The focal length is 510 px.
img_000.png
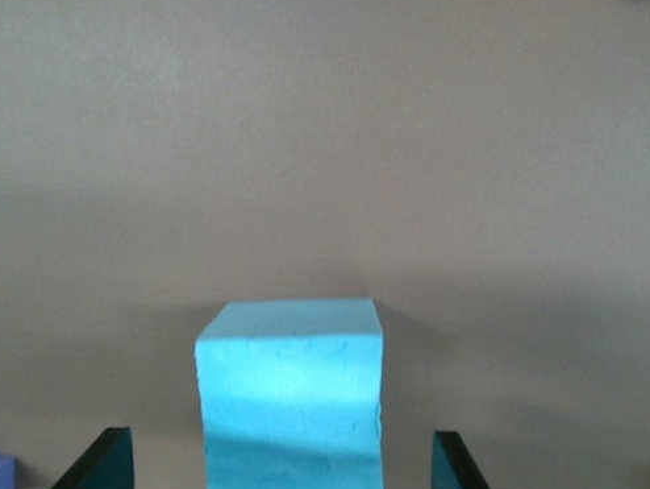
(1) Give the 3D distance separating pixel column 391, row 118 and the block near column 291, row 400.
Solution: about 11.7 centimeters
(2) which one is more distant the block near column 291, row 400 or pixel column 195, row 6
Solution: pixel column 195, row 6
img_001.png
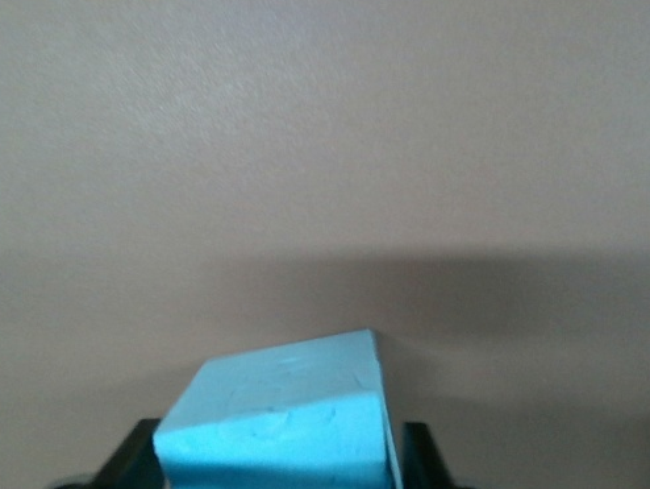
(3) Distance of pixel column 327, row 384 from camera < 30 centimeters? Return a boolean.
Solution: true
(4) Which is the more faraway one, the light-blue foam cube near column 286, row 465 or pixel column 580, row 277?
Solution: pixel column 580, row 277
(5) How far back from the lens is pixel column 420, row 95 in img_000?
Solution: about 20.7 centimeters
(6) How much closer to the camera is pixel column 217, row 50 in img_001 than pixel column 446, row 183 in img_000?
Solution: 3.1 centimeters
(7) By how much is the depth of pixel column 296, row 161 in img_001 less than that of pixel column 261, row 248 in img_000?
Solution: 3.4 centimeters
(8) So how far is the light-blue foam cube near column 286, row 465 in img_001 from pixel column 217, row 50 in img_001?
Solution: about 13.7 centimeters
